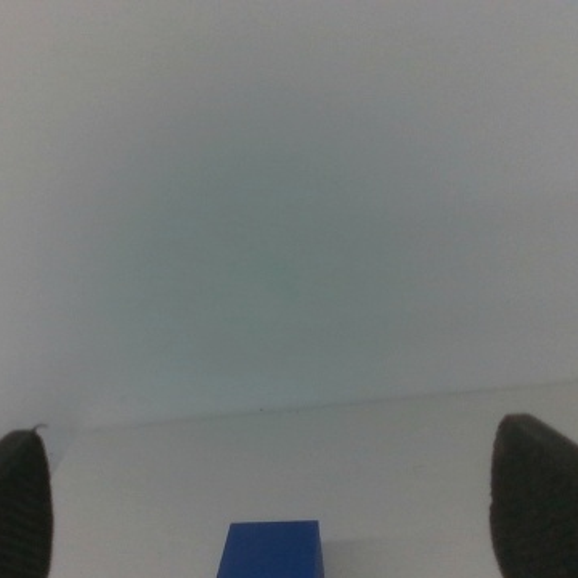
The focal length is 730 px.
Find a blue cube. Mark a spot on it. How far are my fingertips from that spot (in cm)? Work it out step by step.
Where the fingertips would meet: pixel (270, 478), depth ~ 11.9 cm
Blue cube: pixel (273, 548), depth ~ 38.4 cm
Ahead = object depth - fingertip depth = 38.4 - 11.9 = 26.5 cm
Right of the fingertips ~ 1.0 cm
Down from the fingertips ~ 10.5 cm
Total distance = sqrt(ahead**2 + right**2 + down**2) = sqrt(26.5**2 + 1.0**2 + 10.5**2) = 28.5 cm
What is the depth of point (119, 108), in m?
0.579
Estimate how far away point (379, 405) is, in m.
0.646
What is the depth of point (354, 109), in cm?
57.6
